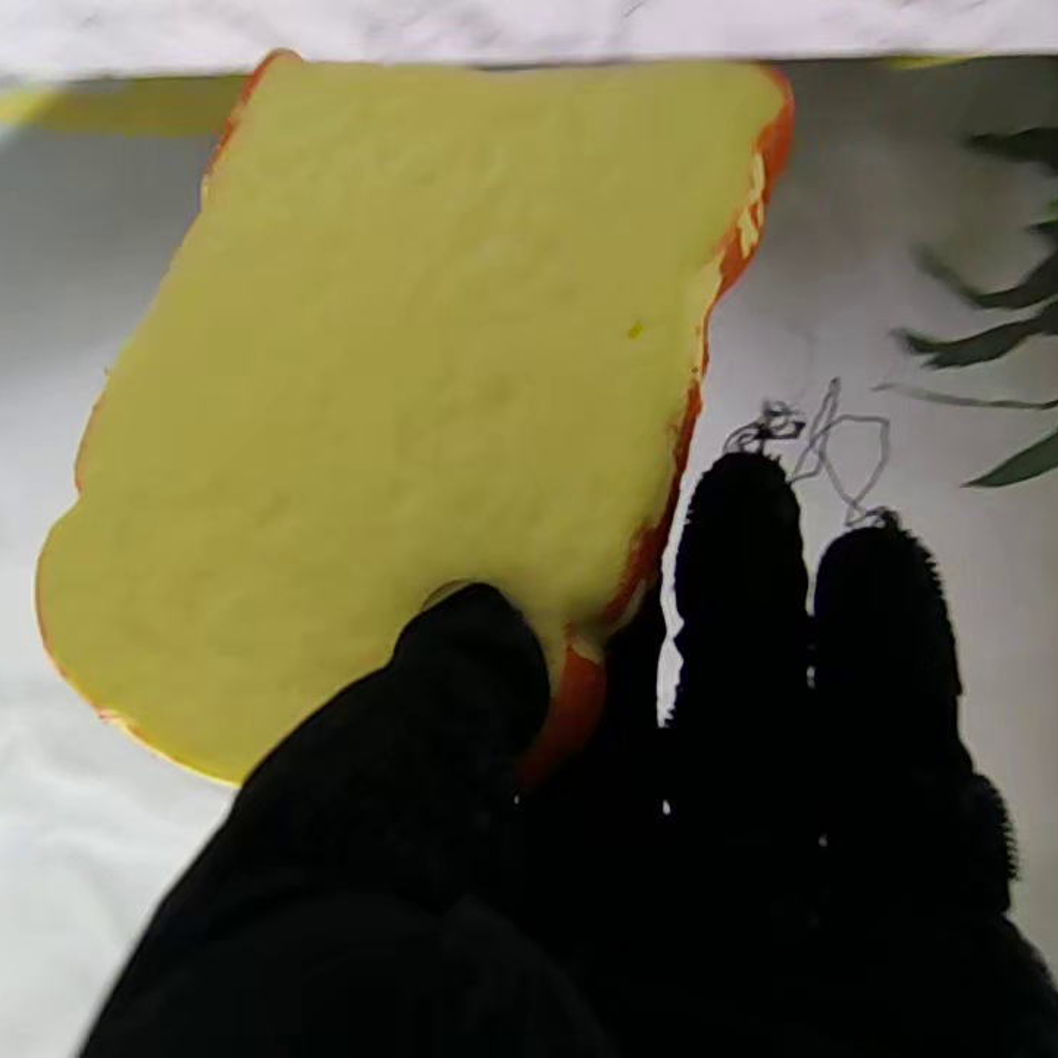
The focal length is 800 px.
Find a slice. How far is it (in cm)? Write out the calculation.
Pixel: (390, 423)
Opposite edges: (146, 320), (678, 479)
Size in the image = √((678 − 146)² + (479 − 320)²) = 555 px
True size ≈ 8.6 cm
Depth = focal length × true size / size in the image = 800 × 8.6 / 555 = 12.4 cm
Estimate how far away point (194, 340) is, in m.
0.123
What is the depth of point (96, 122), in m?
0.668
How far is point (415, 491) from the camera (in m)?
0.116
